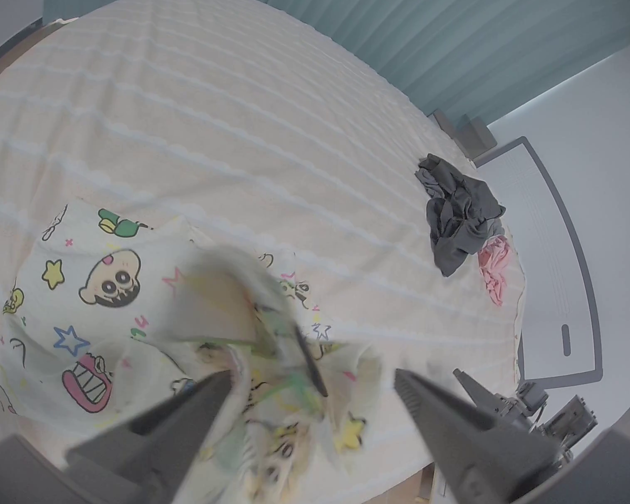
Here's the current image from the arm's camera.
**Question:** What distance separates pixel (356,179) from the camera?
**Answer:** approx. 39.4 cm

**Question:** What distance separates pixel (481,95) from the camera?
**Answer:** approx. 111.7 cm

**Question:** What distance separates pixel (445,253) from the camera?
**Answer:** approx. 43.8 cm

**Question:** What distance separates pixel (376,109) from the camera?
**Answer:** approx. 61.7 cm

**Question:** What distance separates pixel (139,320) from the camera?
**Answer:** approx. 13.1 cm

